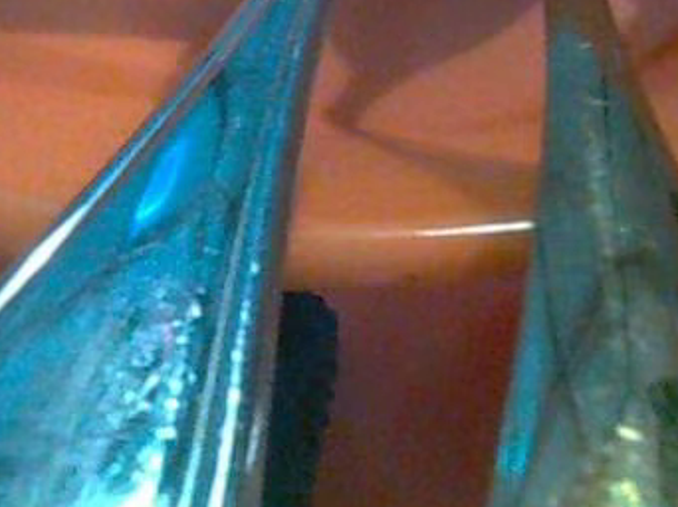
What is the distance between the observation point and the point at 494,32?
0.126 meters

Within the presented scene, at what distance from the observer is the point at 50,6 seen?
12.1 centimetres

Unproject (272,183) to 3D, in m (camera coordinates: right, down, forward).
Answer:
(-0.005, -0.005, 0.063)

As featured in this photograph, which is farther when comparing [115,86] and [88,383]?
[115,86]

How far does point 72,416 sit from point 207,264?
0.013 metres

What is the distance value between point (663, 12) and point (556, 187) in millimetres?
83

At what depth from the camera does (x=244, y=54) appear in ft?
0.232

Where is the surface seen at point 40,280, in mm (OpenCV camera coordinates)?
(-20, 2, 54)

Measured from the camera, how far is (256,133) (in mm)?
65

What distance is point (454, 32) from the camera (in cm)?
12.7

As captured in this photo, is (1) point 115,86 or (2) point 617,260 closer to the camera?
(2) point 617,260

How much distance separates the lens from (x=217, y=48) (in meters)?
0.071

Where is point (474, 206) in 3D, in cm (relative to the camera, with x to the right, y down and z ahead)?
(1.3, -0.4, 7.7)

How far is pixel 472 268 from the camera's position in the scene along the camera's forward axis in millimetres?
75

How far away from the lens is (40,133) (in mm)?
93

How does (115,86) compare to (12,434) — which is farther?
(115,86)

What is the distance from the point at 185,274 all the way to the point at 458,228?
3.0 cm

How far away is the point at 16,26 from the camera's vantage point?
11.5 centimetres

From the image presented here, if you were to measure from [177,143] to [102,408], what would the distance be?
2.2 cm
